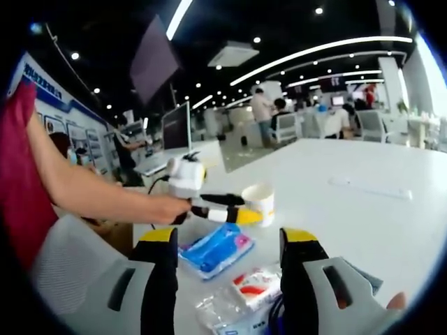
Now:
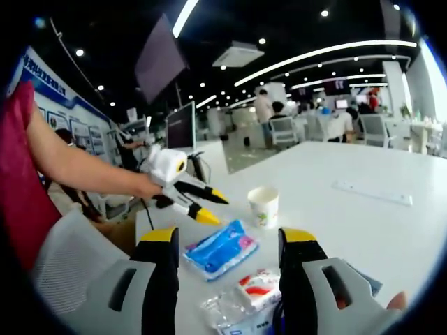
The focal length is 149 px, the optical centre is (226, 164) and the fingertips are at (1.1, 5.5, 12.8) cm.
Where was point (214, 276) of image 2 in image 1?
[209, 276]
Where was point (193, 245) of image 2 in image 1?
[188, 244]
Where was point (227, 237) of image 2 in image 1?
[222, 236]
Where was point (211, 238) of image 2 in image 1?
[206, 237]
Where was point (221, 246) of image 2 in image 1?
[216, 245]
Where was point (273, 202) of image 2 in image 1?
[268, 199]
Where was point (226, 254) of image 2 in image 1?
[222, 253]
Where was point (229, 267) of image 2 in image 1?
[225, 266]
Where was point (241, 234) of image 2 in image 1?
[237, 232]
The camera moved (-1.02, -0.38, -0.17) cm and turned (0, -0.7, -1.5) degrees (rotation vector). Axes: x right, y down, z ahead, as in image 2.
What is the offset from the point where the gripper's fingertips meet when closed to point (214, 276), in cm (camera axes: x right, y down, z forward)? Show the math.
In image 1: (209, 276)
Lens distortion: too large to triangulate
Estimated depth ≈ 20.7 cm
Right of the camera ≈ -2.2 cm
Down from the camera ≈ 19.9 cm
From the fingertips = (right, down, depth) − fingertips = (-2.2, 19.9, 20.7) − (1.1, 5.5, 12.8) = (-3.3, 14.4, 7.9) cm
Is that point where the fingertips would close? no
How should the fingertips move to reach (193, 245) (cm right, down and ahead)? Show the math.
In image 1: (188, 244)
Lens distortion: too large to triangulate
Estimated depth ≈ 28.2 cm
Right of the camera ≈ -7.1 cm
Down from the camera ≈ 17.5 cm
From the fingertips = (right, down, depth) − fingertips = (-7.1, 17.5, 28.2) − (1.1, 5.5, 12.8) = (-8.2, 12.0, 15.4) cm
Is that point where the fingertips would close? no
